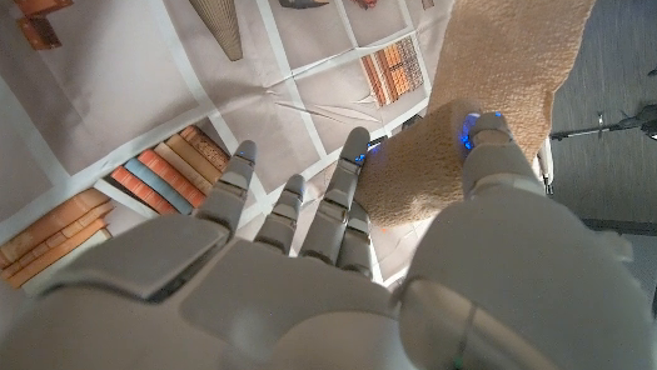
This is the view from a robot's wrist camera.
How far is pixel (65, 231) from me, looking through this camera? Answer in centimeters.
Estimated at 33.0 cm.
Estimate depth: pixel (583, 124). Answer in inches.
Around 64.6 in.
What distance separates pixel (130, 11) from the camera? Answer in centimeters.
Close to 36.3 cm.
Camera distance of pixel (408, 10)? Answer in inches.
About 25.8 in.
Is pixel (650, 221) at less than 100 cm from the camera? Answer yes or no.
No.
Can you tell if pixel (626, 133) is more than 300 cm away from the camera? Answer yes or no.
No.
